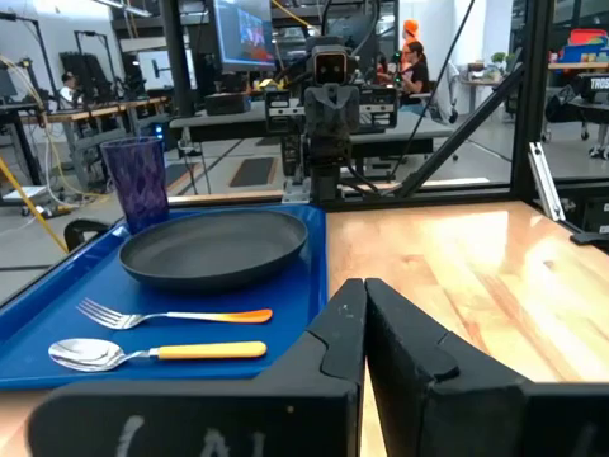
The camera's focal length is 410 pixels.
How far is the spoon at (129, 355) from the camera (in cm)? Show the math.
Physical size ≈ 19.7 cm
Edges: (50, 355), (260, 355)
Apparent size = 260 - 50 = 210 px
Distance = focal length * physical size / apparent size = 410 * 19.7 / 210 = 38.5 cm
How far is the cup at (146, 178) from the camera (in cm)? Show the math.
Physical size ≈ 7.5 cm
Edges: (117, 189), (164, 172)
Apparent size = sqrt((164 - 117)^2 + (189 - 172)^2) = 50 px
Distance = focal length * physical size / apparent size = 410 * 7.5 / 50 = 61.5 cm
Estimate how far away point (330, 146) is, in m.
0.713
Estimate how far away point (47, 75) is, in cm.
458.2
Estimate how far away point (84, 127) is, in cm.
486.7
